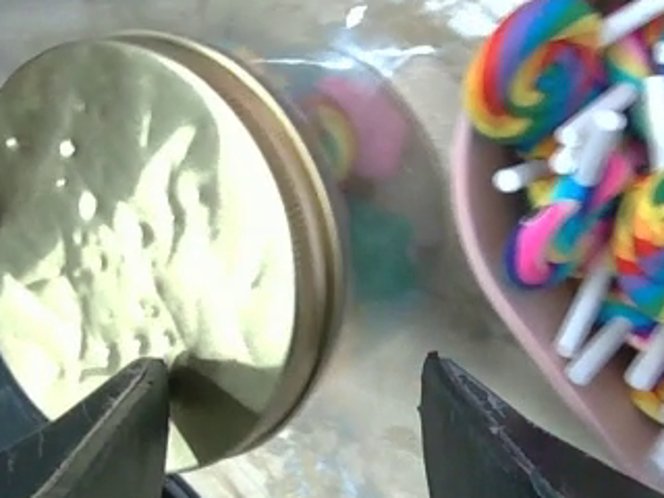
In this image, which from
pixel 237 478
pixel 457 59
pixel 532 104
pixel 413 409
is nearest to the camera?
pixel 532 104

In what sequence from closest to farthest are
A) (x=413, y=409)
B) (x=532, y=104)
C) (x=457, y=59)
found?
1. (x=532, y=104)
2. (x=457, y=59)
3. (x=413, y=409)

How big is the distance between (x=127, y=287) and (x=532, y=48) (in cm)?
8.1

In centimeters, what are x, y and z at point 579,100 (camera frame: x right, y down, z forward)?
(4.0, -2.4, 13.5)

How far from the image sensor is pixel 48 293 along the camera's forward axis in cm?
15.9

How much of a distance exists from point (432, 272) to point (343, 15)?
0.205ft

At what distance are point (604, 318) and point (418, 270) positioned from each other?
0.186 feet

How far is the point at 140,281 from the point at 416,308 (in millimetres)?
73

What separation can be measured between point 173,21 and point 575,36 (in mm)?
122

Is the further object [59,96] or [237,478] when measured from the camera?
[237,478]

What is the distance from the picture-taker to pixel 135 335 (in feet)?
0.492

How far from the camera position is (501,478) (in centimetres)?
9.1

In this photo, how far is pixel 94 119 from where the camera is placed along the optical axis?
14.5 cm

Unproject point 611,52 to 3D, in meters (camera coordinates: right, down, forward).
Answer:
(0.044, -0.031, 0.133)

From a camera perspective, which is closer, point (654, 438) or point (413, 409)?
point (654, 438)

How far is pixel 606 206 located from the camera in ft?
0.435

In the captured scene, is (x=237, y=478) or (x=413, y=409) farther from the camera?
(x=237, y=478)

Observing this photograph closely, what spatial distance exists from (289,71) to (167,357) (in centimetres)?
8.3

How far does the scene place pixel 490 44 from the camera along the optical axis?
0.119 metres

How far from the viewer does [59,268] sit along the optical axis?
157 millimetres

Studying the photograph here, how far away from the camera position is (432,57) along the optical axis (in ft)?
0.590

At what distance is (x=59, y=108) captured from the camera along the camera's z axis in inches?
5.85

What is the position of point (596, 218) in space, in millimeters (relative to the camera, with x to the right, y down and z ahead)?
(42, -5, 133)
